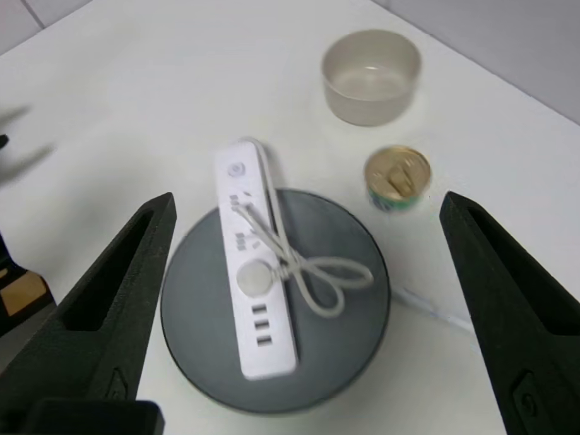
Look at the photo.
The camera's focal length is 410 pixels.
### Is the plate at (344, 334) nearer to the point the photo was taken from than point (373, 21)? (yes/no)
Yes

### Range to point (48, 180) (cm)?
50.7cm

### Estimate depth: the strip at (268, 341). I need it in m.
0.372m

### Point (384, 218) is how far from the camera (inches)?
18.2in

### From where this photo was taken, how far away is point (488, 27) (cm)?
49.3cm

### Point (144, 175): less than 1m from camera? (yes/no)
Yes

